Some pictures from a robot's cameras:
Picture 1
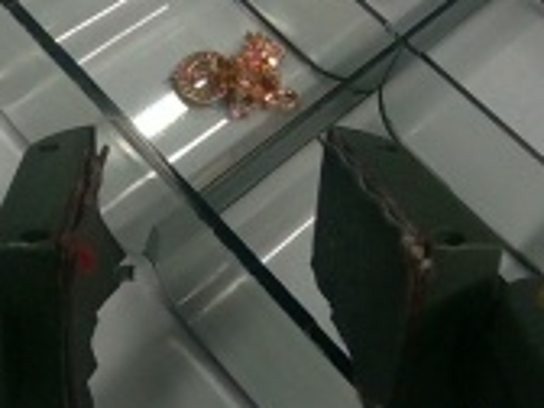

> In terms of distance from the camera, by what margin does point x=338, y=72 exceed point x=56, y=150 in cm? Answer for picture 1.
7
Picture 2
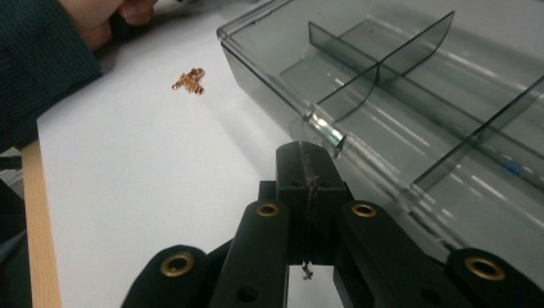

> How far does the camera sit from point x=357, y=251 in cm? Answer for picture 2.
6
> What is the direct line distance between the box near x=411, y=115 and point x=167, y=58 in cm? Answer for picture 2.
20
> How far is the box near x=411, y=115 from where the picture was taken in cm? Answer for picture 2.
15
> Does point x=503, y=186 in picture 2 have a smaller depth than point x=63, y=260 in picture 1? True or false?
False.
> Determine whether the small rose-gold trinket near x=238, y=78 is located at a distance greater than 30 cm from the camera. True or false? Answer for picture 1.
False.
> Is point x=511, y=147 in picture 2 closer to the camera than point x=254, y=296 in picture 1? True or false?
False.
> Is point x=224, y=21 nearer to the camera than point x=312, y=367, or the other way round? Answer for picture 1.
point x=312, y=367
